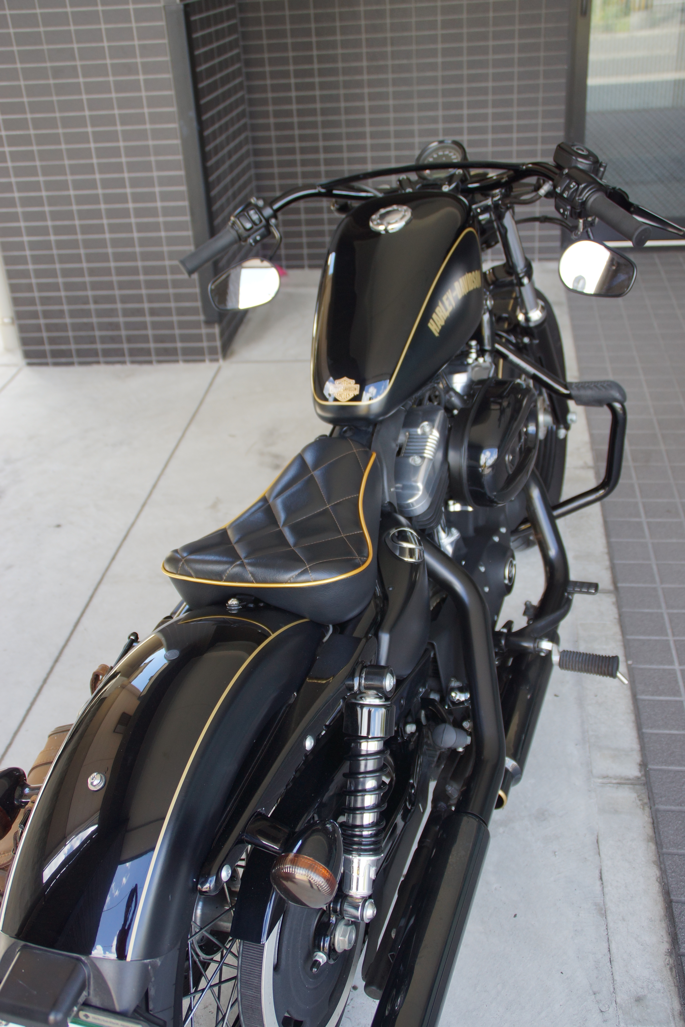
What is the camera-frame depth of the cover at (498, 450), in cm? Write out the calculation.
Edges: (492, 379), (492, 506)
Real size across the line of sight ≈ 20.8 cm
Size in the image = 506 - 379 = 127 px
Focal length ≈ 1030 px
Depth = focal length × real size / size in the image = 1030 × 20.8 / 127 = 168.7 cm
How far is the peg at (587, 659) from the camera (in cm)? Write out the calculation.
Edges: (535, 649), (619, 669)
Real size across the line of sight ≈ 14.2 cm
Size in the image = √((619 - 535)² + (669 - 649)²) = 86 px
Depth = focal length × real size / size in the image = 1030 × 14.2 / 86 = 170.1 cm
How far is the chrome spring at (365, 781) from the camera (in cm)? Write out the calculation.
Edges: (371, 666), (364, 897)
Real size across the line of sight ≈ 28.4 cm
Size in the image = √((371 - 364)² + (897 - 666)²) = 231 px
Depth = focal length × real size / size in the image = 1030 × 28.4 / 231 = 126.6 cm
